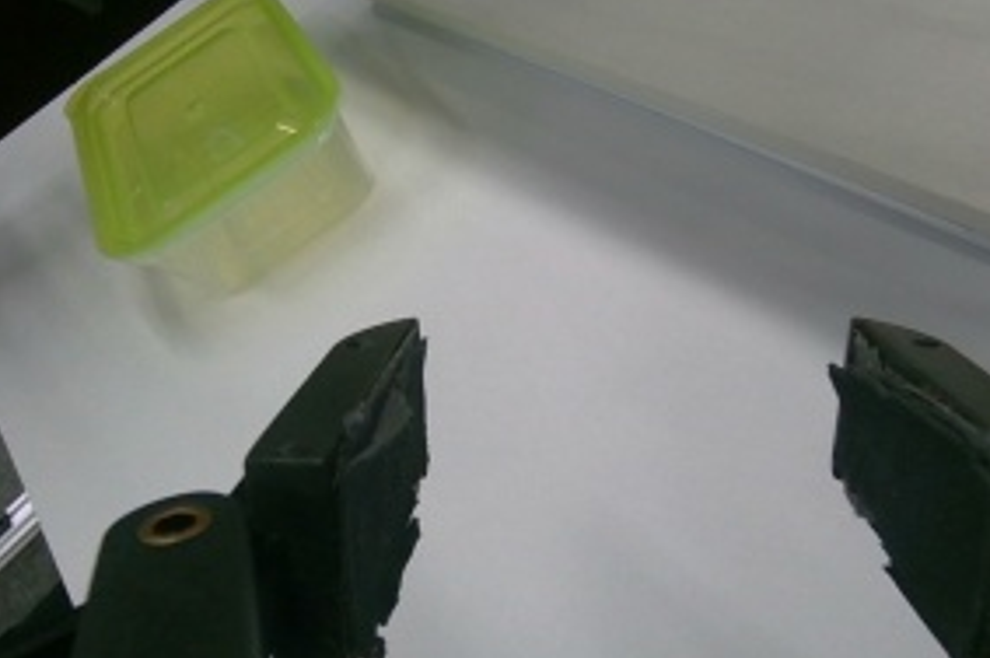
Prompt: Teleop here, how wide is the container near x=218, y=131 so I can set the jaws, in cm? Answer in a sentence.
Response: Side to side, the width of the container near x=218, y=131 is about 10.8 cm.

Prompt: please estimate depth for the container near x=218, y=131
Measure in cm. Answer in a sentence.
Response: The container near x=218, y=131 is at a depth of 30.6 cm.

